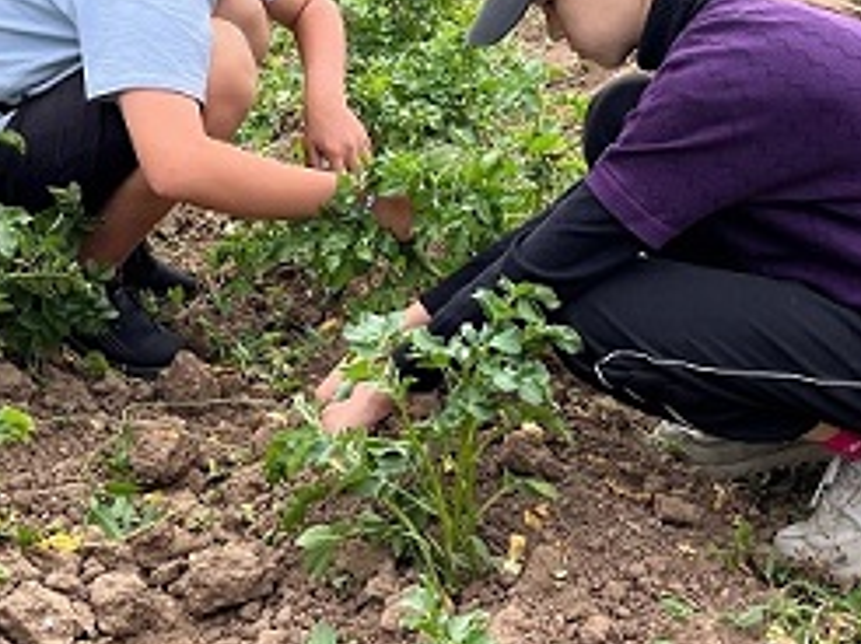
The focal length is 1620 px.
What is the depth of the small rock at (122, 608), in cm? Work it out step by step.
Edges: (86, 598), (164, 598)
Real span ~ 12.5 cm
Apparent span = 164 - 86 = 78 px
Distance from the camera = focal length * real span / apparent span = 1620 * 12.5 / 78 = 259.6 cm
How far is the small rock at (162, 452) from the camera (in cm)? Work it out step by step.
Edges: (126, 452), (198, 452)
Real span ~ 13.5 cm
Apparent span = 198 - 126 = 72 px
Distance from the camera = focal length * real span / apparent span = 1620 * 13.5 / 72 = 303.8 cm
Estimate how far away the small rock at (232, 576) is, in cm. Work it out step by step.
Edges: (177, 594), (272, 561)
Real span ~ 16.6 cm
Apparent span = sqrt((272 - 177)**2 + (594 - 561)**2) = 101 px
Distance from the camera = focal length * real span / apparent span = 1620 * 16.6 / 101 = 266.3 cm
